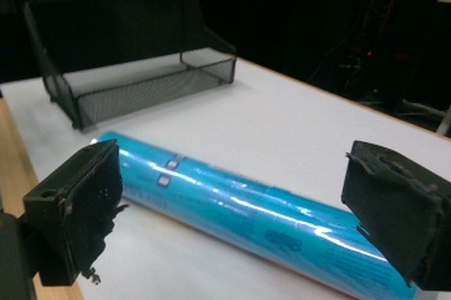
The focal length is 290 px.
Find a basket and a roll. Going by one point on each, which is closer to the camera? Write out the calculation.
Basket: at (137, 72), depth ~ 62.3 cm
Roll: at (241, 213), depth ~ 22.6 cm
Comparison: 22.6 < 62.3
Closer to the camera: roll
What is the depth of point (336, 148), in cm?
39.7
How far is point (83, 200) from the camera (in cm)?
6.8
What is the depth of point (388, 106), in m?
1.847
